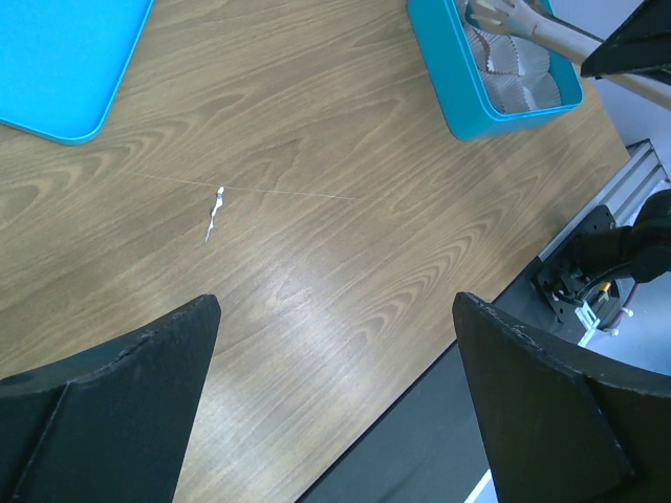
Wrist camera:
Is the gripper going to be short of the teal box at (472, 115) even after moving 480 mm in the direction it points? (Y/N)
N.
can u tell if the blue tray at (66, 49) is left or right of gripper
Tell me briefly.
The blue tray at (66, 49) lies to the gripper's left.
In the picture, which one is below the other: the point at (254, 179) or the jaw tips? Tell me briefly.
In the picture, the jaw tips are below the point at (254, 179).
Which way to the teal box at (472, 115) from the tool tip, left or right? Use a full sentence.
To line up with the teal box at (472, 115), the gripper must shift right.
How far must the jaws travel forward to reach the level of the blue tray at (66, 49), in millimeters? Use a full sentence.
In the gripper's forward direction, the gap from the tips to the blue tray at (66, 49) measures 227 mm.
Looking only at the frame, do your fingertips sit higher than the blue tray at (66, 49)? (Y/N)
N.
